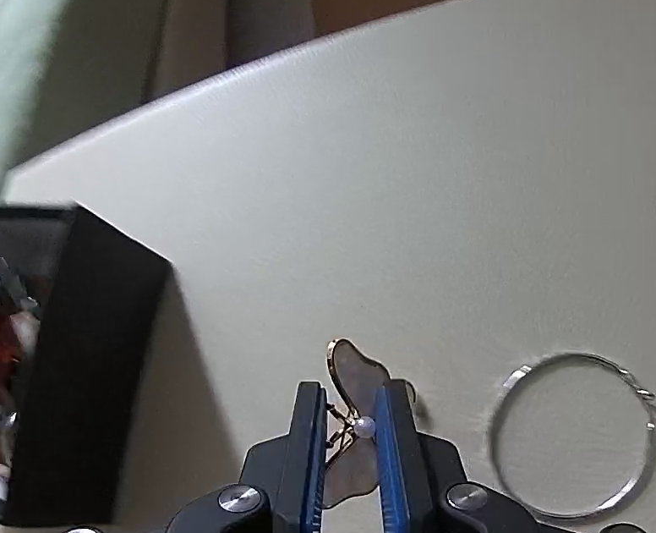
(1) Is the spot at pixel (259, 490) or is the spot at pixel (560, 501) the farther one from the camera?
Solution: My answer is the spot at pixel (560, 501).
(2) Depth reading at the spot at pixel (360, 96)? Roughly is fine.
Solution: The camera is 21 cm from the spot at pixel (360, 96).
(3) Ranking the spot at pixel (505, 187) and the spot at pixel (587, 347) by distance from the camera, which comes out farther?
Solution: the spot at pixel (505, 187)
(4) From where this photo was taken, how far away is the spot at pixel (530, 305)? Roughly is fine.
Solution: I'd estimate 16 cm.
